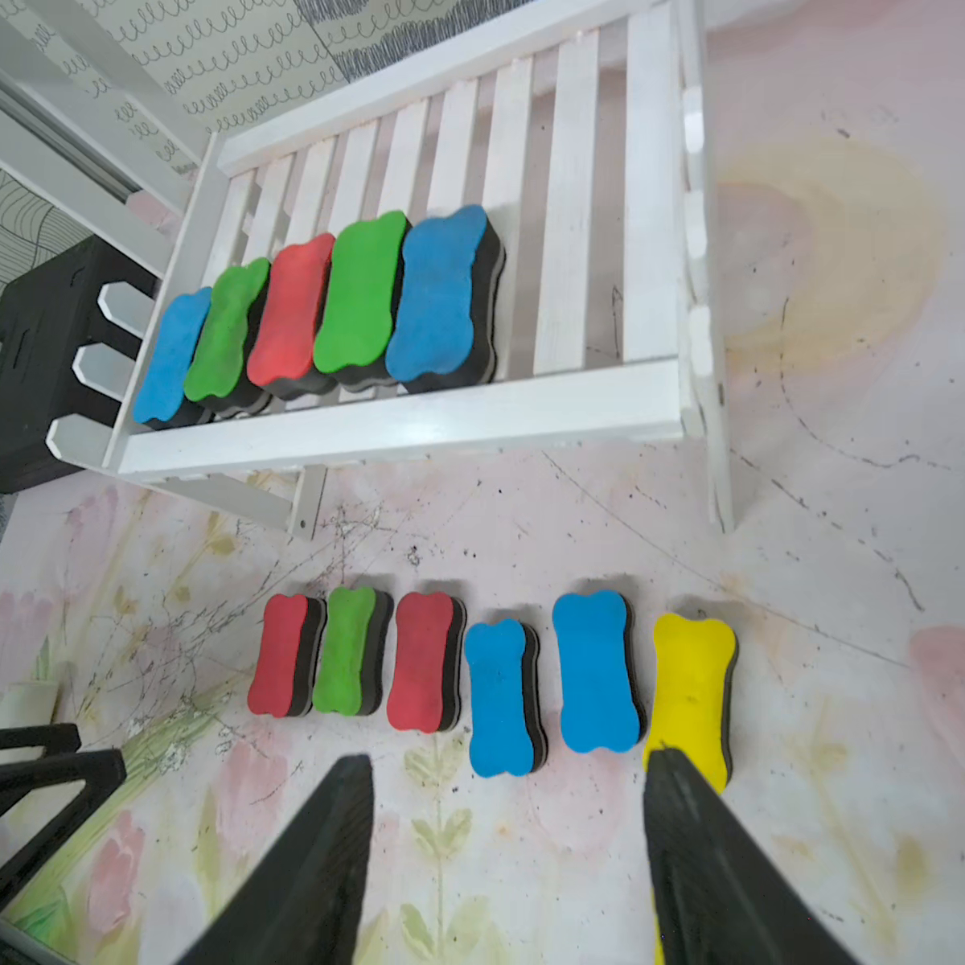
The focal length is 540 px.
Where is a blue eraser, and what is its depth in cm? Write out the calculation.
Pixel: (604, 712)
Edges: (561, 676), (631, 669)
Span in the image = √((631 − 561)² + (676 − 669)²) = 70 px
True span ≈ 3.5 cm
Distance from the camera = focal length × true span ÷ span in the image = 540 × 3.5 ÷ 70 = 27.0 cm
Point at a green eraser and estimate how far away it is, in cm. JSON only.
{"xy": [346, 691], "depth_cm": 32.1}
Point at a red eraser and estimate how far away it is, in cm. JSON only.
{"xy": [293, 614], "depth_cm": 35.7}
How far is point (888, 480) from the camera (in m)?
0.258
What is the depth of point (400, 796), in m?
0.309
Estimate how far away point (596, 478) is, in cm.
32.1
